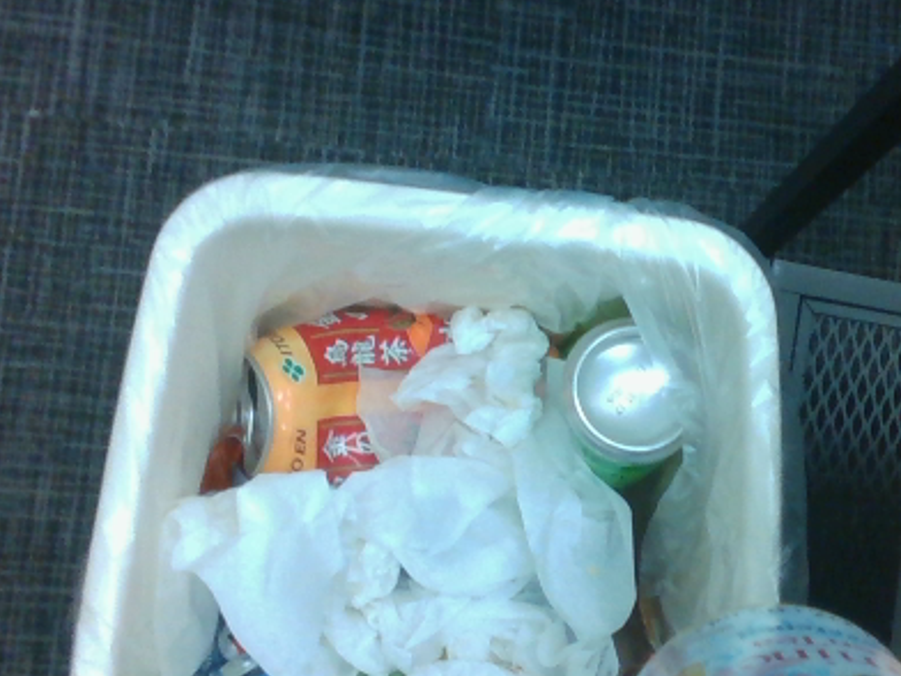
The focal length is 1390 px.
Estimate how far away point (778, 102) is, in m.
0.844
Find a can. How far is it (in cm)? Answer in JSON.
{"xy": [626, 428], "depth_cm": 55.0}
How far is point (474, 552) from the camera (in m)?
0.550
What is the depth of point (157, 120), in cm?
79.9
